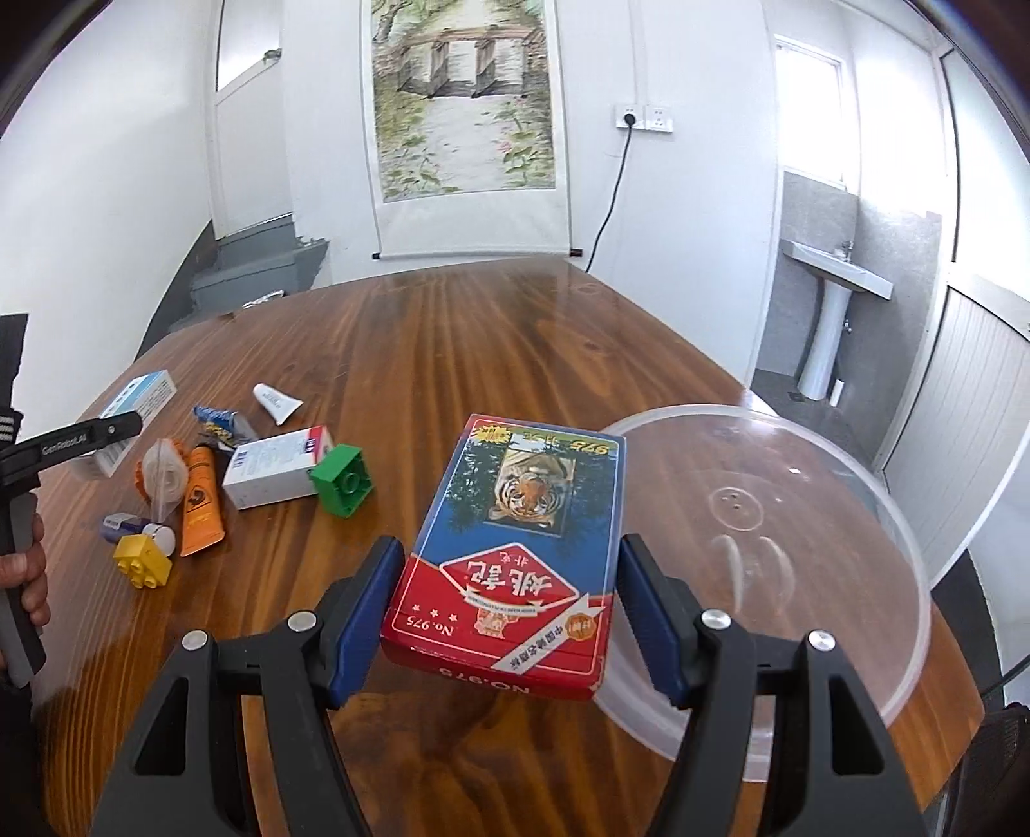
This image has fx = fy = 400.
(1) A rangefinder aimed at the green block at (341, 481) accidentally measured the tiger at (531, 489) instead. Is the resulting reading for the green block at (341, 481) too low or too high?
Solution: Too low.
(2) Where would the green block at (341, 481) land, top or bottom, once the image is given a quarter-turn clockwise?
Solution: Top.
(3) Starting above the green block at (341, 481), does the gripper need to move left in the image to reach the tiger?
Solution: No.
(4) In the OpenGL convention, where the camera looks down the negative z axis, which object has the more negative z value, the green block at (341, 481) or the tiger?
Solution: The green block.
